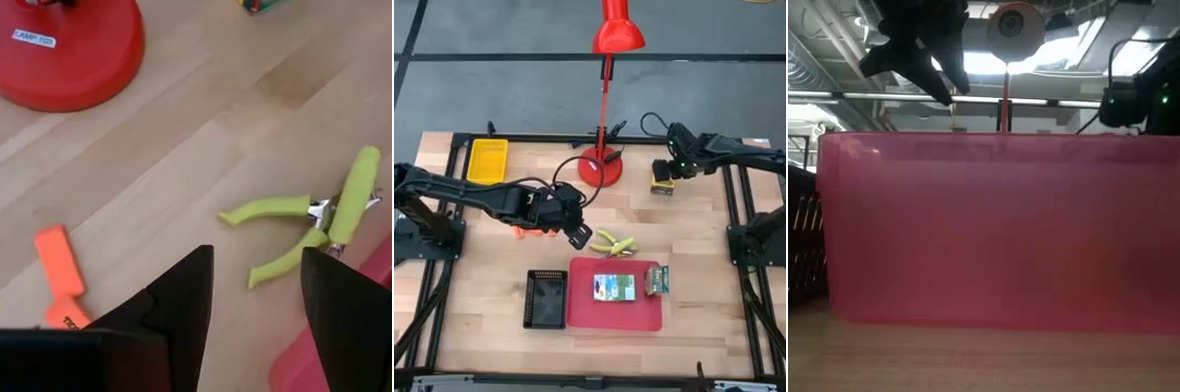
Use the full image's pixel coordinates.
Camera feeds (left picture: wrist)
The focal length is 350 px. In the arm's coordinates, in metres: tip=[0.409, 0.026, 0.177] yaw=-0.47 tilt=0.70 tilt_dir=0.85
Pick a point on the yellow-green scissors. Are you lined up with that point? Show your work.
Yellow-green scissors: pixel (327, 212)
Where the gripper would land if lowered vertically: (190, 295)
Offset right in the image: about 0.108 m
Offset up in the image: about 0.066 m
Image right, in the arm's axes = (cos(yaw), sin(yaw)) = (cos(-0.47), sin(-0.47)) = (0.892, -0.453)
Image up, in the arm's axes = (-sin(yaw), cos(yaw)) = (0.453, 0.892)
Move = offset right * image right + offset up * image up = 0.108 * (0.892, -0.453) + 0.066 * (0.453, 0.892) = (0.126, 0.010) m
Target = tip + move = (0.409, 0.026) + (0.126, 0.010) = (0.535, 0.036) m
Distance to move = sqrt(0.126^2 + 0.010^2) = 0.126 m
Lined up (within 0.02 m)? 0.126 >= 0.02, so no
